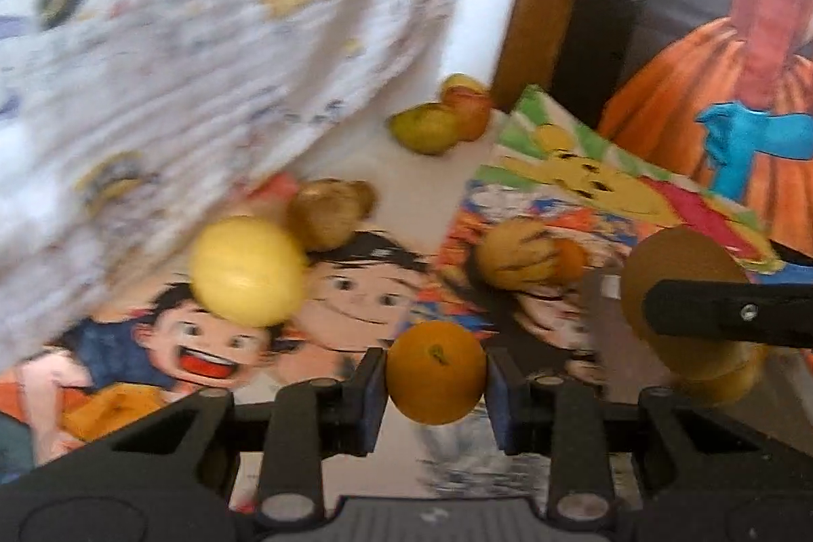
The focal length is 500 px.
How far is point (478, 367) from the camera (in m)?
0.130
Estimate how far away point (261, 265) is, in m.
0.227
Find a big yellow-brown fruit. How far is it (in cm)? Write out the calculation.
Location: (437, 366)
Endpoints: (436, 320), (436, 424)
Size in the image = 424 - 320 = 104 px
Physical size: about 2.9 cm
Depth = focal length * physical size / size in the image = 500 * 2.9 / 104 = 13.9 cm
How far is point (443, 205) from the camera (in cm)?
41.3
